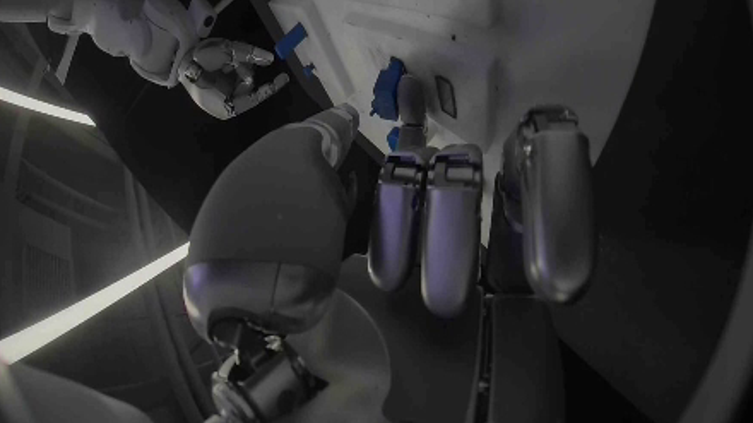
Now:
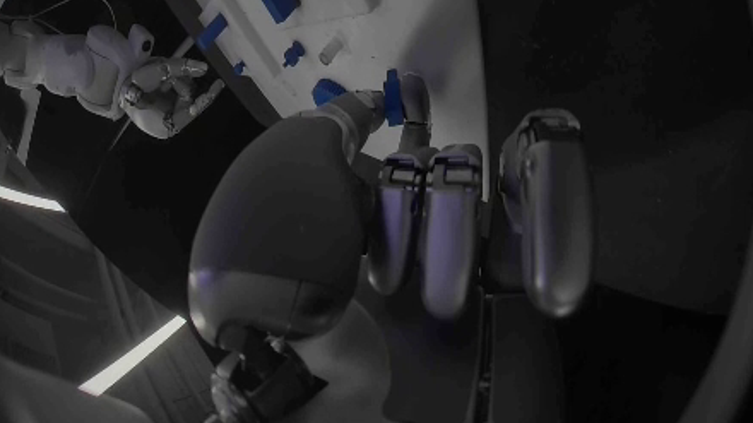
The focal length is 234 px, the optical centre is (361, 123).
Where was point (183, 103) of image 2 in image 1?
[245, 88]
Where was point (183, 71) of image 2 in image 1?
[249, 58]
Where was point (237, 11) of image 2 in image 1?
[320, 29]
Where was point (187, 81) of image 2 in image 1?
[250, 67]
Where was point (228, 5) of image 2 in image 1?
[311, 21]
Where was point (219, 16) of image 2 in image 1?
[299, 25]
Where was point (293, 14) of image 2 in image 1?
hidden
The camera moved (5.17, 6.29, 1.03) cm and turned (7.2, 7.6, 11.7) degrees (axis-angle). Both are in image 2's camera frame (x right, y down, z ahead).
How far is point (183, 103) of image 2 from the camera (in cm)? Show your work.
In image 1: (245, 88)
Lens distortion: too large to triangulate
Depth ≈ 30.2 cm
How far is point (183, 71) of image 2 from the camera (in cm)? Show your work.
In image 1: (249, 58)
Lens distortion: too large to triangulate
Depth ≈ 29.1 cm
